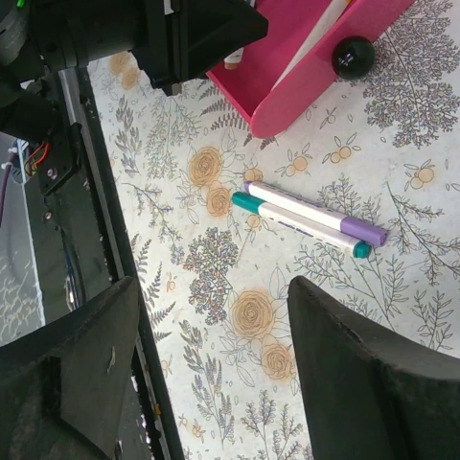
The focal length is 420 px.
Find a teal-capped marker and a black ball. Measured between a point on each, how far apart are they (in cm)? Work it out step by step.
Teal-capped marker: at (328, 235), depth ≈ 30.0 cm
Black ball: at (353, 55), depth ≈ 28.9 cm
Gap in the image plane ≈ 12.7 cm
Depth gap = 30.0 − 28.9 = 1.1 cm
Straight-line distance = √(gap in the image plane² + depth gap²) = √(12.7² + 1.1²) = 12.7 cm
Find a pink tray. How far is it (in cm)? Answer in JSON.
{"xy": [271, 109], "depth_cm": 31.8}
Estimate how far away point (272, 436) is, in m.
0.309
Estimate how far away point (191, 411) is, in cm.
35.6
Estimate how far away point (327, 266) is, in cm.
30.8
